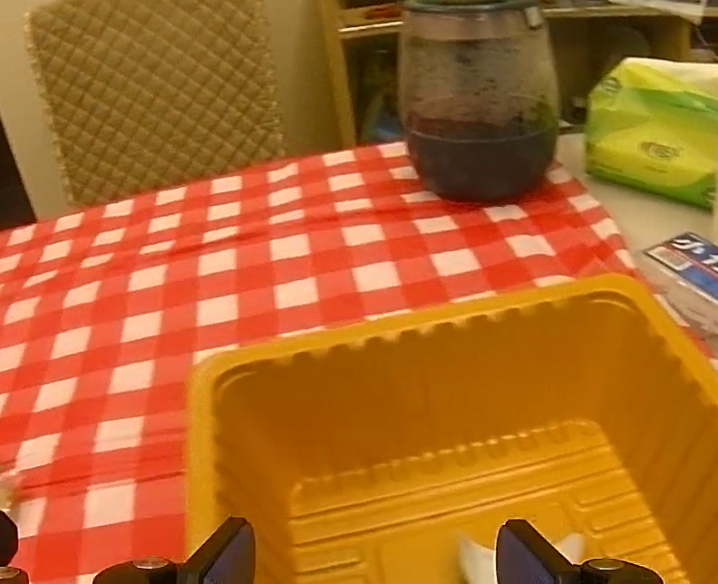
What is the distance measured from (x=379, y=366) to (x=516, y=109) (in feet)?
0.88

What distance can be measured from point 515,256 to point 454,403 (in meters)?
0.17

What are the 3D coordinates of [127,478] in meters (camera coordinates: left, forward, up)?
(0.121, 0.329, -0.095)

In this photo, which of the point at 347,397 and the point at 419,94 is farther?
the point at 419,94

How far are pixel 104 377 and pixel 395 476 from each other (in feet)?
0.69

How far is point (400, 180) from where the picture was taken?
58.0 cm

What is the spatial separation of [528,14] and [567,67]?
1.00m

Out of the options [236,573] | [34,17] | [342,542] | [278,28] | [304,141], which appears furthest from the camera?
[304,141]

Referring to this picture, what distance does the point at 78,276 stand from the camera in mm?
517

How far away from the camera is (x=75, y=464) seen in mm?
342

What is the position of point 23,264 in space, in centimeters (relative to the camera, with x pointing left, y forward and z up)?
(30.9, 57.3, 3.2)

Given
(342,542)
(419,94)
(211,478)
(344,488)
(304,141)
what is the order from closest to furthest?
(211,478) < (342,542) < (344,488) < (419,94) < (304,141)

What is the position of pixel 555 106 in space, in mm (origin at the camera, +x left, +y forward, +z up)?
(-151, 501, 147)

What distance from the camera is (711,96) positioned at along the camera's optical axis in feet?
1.54

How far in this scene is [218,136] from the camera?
1.18 meters

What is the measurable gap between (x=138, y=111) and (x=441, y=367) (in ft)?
3.31

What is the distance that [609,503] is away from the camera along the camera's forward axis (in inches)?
10.88

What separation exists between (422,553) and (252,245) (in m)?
0.30

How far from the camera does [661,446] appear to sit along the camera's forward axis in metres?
0.27

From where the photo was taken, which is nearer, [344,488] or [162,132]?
[344,488]

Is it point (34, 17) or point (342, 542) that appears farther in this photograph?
point (34, 17)

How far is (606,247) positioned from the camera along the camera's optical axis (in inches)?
17.39

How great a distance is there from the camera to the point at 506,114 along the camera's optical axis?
483mm
